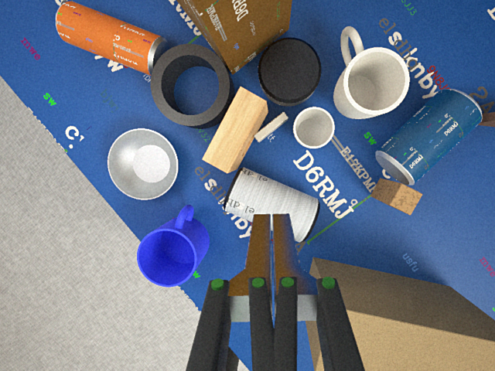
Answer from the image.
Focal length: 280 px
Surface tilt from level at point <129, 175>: 42°
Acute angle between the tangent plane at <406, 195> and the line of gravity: 90°
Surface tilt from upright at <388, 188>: 0°
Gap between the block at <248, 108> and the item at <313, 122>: 4 cm
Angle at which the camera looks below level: 81°
